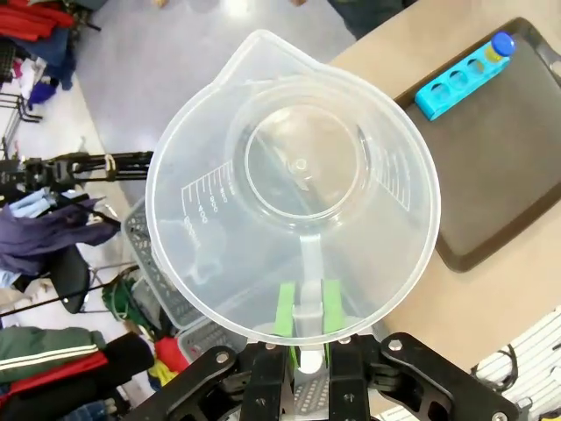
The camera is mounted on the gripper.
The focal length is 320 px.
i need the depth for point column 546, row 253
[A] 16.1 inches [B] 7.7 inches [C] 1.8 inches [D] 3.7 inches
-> [A] 16.1 inches
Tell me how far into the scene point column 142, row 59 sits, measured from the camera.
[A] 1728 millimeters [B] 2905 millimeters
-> [A] 1728 millimeters
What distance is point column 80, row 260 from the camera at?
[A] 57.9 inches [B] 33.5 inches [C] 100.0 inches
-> [A] 57.9 inches
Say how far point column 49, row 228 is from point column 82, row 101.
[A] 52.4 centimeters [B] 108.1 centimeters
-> [B] 108.1 centimeters
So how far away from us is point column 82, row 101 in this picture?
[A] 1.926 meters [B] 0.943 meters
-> [A] 1.926 meters
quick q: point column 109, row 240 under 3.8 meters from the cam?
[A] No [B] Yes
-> [B] Yes
